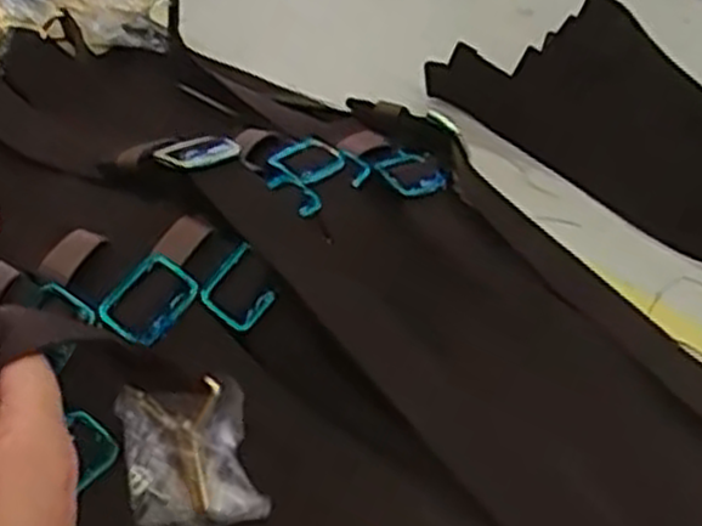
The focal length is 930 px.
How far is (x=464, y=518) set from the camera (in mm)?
416

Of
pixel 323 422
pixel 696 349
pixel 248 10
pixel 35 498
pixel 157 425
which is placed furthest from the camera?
pixel 248 10

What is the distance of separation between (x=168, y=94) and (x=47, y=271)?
260 millimetres

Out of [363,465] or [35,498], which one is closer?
[35,498]

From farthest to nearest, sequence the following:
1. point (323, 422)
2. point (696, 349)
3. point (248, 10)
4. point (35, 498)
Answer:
1. point (248, 10)
2. point (696, 349)
3. point (323, 422)
4. point (35, 498)

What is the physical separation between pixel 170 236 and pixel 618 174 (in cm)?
30.3

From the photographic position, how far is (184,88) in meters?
0.68

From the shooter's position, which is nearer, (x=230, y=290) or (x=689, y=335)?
(x=230, y=290)

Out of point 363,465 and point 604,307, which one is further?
point 604,307

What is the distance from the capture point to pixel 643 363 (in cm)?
50.0

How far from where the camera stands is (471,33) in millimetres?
805

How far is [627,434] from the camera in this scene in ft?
1.50

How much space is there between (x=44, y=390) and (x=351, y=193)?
276mm

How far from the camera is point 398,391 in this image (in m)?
0.45

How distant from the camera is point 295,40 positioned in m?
0.94

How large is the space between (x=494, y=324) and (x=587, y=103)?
231 millimetres

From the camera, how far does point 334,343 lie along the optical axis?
0.46 m

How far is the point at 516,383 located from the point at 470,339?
3.3 centimetres

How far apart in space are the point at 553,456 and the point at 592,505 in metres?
0.03

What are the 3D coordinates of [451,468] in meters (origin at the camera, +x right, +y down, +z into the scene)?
(0.046, 0.095, 0.431)

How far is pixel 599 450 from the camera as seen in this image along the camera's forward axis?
1.465ft

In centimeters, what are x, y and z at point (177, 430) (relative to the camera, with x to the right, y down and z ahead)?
(-7.2, 7.0, 38.3)

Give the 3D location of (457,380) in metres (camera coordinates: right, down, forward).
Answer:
(0.052, 0.058, 0.460)
